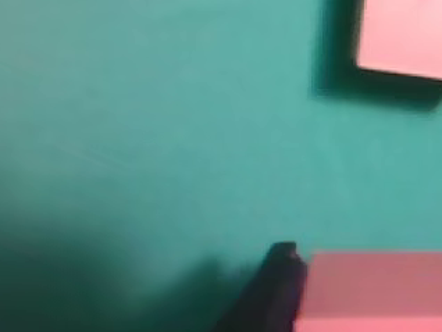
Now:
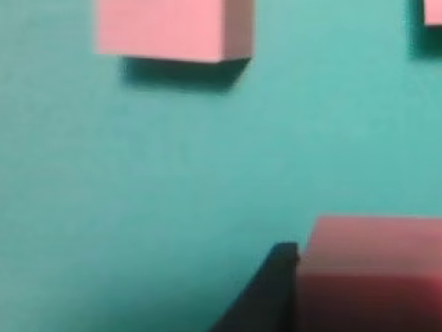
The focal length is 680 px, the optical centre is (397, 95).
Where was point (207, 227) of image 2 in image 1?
hidden
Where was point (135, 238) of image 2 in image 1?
hidden
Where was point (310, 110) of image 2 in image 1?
out of view
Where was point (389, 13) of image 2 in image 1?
out of view
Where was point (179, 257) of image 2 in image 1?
hidden
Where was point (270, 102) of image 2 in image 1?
out of view
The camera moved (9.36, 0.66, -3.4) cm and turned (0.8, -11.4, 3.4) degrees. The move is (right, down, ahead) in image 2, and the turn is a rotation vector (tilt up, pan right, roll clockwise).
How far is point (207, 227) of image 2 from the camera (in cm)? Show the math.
In image 1: hidden, so can't triangulate
Estimated depth: about 21.1 cm
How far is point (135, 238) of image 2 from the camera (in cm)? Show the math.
In image 1: hidden, so can't triangulate
Estimated depth: about 21.3 cm
